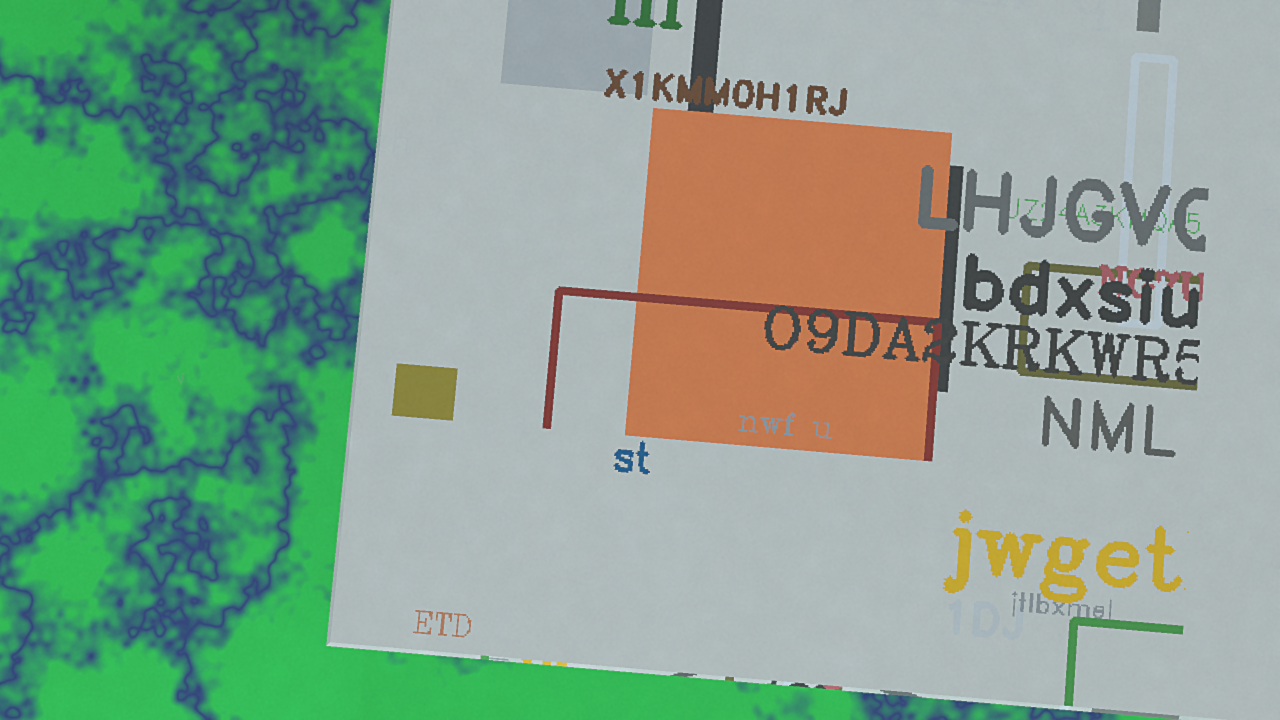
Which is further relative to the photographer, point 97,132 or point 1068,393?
point 97,132

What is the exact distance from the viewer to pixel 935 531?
16.44 inches

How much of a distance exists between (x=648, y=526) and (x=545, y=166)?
7.6 centimetres

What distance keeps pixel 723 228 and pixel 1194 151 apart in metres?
0.097

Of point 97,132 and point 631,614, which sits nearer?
point 631,614

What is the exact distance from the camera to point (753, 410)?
1.379ft

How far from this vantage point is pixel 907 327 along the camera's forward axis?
0.422 m

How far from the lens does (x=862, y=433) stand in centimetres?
42.0

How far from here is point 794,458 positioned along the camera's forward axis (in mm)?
419

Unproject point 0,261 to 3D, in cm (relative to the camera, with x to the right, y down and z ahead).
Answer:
(-14.7, -2.3, 48.2)

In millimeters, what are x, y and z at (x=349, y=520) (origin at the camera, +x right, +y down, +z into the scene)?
(-58, 32, 418)

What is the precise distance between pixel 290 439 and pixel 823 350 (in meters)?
0.131

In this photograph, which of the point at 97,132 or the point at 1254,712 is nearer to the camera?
the point at 1254,712

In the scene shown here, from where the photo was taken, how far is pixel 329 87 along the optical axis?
486mm

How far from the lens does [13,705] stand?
18.58 inches

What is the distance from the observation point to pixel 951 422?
42.0 centimetres

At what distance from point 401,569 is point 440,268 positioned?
0.200 feet

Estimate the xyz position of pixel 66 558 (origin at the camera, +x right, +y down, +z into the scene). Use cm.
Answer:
(-13.0, 4.5, 47.5)

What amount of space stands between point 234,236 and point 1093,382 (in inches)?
7.76

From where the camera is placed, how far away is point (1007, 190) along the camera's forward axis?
425mm

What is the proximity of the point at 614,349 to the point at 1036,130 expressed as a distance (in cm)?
9.7
